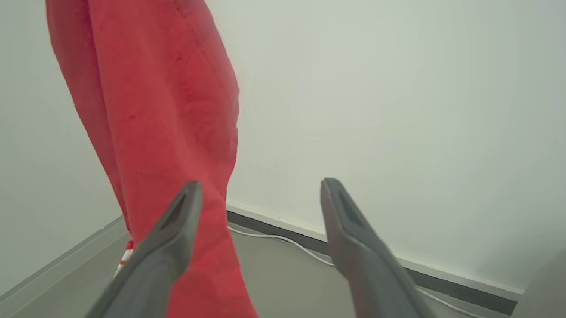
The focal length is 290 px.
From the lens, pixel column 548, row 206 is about 0.537 meters away.
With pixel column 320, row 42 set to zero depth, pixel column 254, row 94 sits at 0.119 meters.
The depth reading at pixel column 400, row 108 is 0.580 meters.
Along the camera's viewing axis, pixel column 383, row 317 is 0.063 meters out.
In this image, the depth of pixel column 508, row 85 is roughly 0.490 meters.
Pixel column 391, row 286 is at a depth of 0.070 meters.
